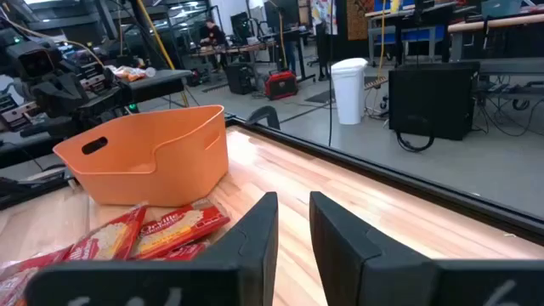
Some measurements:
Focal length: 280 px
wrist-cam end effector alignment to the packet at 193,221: 115 millimetres to the left, 158 millimetres down.
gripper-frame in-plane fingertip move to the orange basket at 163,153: 162 millimetres to the left, 79 millimetres down.
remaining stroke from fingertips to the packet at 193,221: 217 millimetres.
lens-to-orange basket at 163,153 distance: 387 millimetres.
